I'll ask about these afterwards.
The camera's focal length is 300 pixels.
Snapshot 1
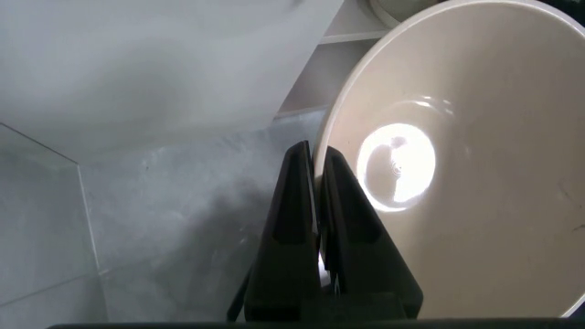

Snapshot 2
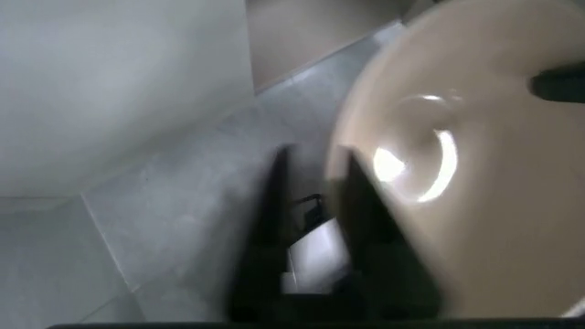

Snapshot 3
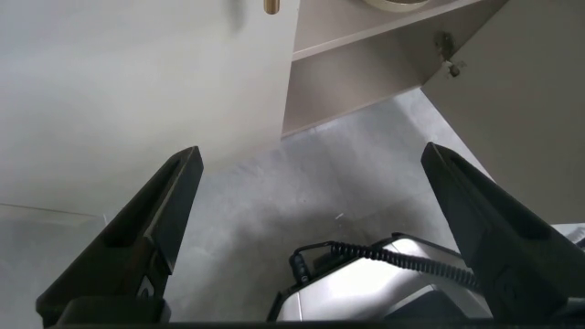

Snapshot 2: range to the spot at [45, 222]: 514 mm
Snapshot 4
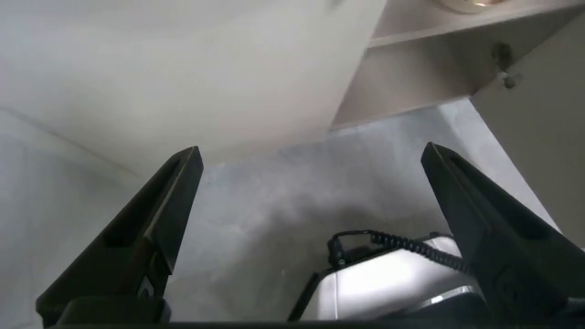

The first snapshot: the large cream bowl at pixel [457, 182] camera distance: 173 mm
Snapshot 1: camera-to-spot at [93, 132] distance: 447 mm
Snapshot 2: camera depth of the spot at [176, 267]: 675 mm
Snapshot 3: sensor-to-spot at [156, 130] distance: 363 mm
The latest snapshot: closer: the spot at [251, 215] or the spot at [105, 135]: the spot at [105, 135]
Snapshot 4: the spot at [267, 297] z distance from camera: 703 mm
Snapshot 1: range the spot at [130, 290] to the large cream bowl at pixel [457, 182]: 723 mm
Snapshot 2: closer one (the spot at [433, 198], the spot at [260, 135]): the spot at [433, 198]
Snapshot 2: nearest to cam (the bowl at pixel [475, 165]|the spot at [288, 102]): the bowl at pixel [475, 165]
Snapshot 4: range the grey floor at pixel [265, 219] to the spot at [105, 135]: 427 mm
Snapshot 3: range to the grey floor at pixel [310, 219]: 736 mm
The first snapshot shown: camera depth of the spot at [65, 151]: 490 mm
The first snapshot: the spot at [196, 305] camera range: 696 mm
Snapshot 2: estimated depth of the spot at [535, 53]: 123 mm
